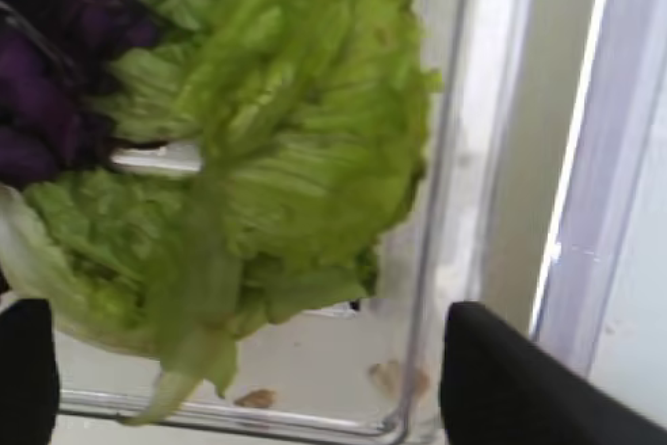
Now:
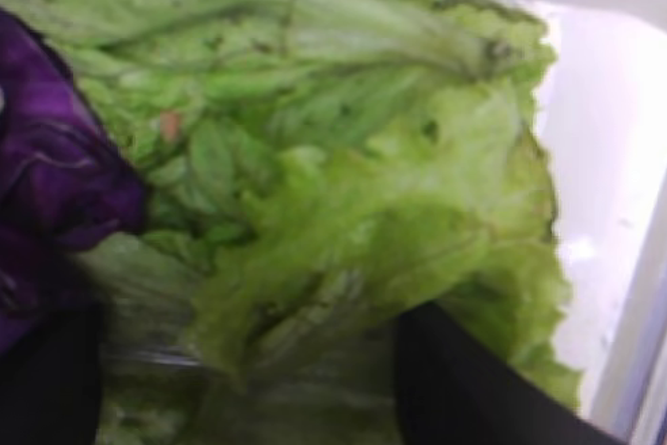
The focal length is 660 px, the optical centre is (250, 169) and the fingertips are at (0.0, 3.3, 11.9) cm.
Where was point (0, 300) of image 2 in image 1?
[60, 84]
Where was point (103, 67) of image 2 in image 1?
out of view
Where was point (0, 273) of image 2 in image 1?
[63, 55]
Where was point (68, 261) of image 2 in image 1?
[104, 69]
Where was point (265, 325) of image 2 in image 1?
[232, 112]
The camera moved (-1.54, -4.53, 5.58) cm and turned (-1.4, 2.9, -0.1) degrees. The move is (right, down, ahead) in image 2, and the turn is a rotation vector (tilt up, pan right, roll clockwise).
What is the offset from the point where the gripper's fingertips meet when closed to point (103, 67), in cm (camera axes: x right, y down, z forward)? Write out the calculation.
In image 1: out of view, so can't triangulate
Estimated depth ≈ 10.2 cm
Right of the camera = (x − centre x) × depth ÷ focal length = (103 − 250) × 10.2 ÷ 660 = -2.3 cm
Down from the camera = (y − centre y) × depth ÷ focal length = (67 − 169) × 10.2 ÷ 660 = -1.6 cm
From the fingertips = (right, down, depth) − fingertips = (-2.3, -1.6, 10.2) − (0.0, 3.3, 11.9) = (-2.3, -4.9, -1.7) cm
If I closed now, would that point be between the fingertips? no
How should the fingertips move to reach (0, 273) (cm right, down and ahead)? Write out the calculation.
In image 1: (63, 55)
Lens distortion: small
Corrected for the turn = (63, 55) rotated by (1.4, -2.9, 0.1) degrees = (26, 36)
Parallax in y = 36 − 273 = -237 px
Pixels from centre = 36 − 169 = -133 px
Depth = (focal length × move down − pixels from centre × move ahead) ÷ parallax = (660 × (-4.53) − (-133) × 5.58) ÷ (-237) = (-2989.8 − (-742.14)) ÷ (-237) = -2247.66 ÷ (-237) = 9.5 cm
Right of the camera = (x − centre x) × depth ÷ focal length = (0 − 250) × 9.5 ÷ 660 = -3.6 cm
Down from the camera = (y − centre y) × depth ÷ focal length = (273 − 169) × 9.5 ÷ 660 = 1.5 cm
From the fingertips = (right, down, depth) − fingertips = (-3.6, 1.5, 9.5) − (0.0, 3.3, 11.9) = (-3.6, -1.8, -2.4) cm
If I closed now, would that point be between the fingertips? no
